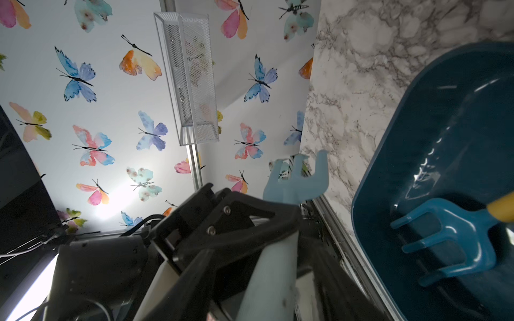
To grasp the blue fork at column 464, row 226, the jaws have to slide right.
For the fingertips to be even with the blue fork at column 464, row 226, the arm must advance 7.3 cm.
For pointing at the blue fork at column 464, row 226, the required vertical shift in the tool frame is down.
